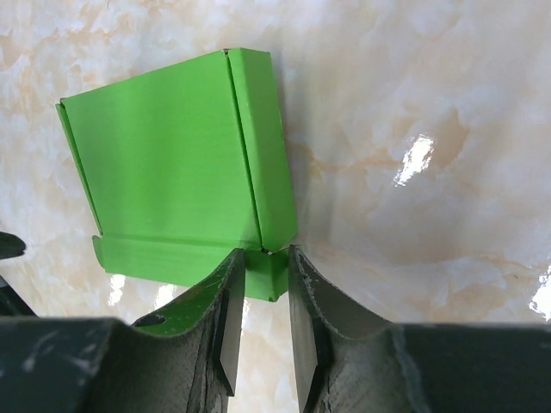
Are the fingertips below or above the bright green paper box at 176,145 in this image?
below

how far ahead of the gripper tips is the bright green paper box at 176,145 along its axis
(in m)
0.04

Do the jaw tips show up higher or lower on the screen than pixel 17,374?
higher

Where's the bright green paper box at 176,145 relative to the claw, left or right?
left

